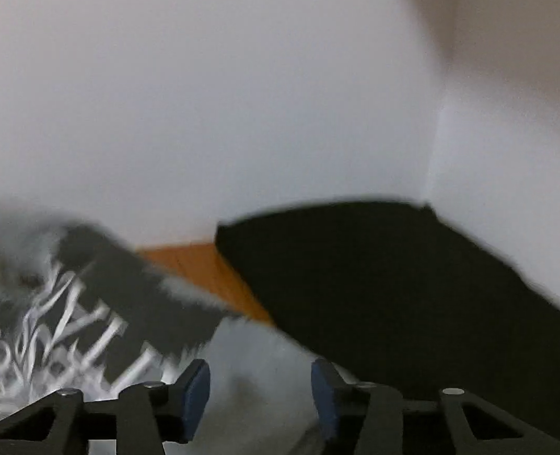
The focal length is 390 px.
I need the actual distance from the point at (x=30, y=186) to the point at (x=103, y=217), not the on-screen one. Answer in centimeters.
8.6
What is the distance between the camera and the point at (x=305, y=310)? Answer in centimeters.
31.2
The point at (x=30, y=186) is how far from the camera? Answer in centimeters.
33.0
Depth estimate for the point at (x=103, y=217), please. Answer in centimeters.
37.8
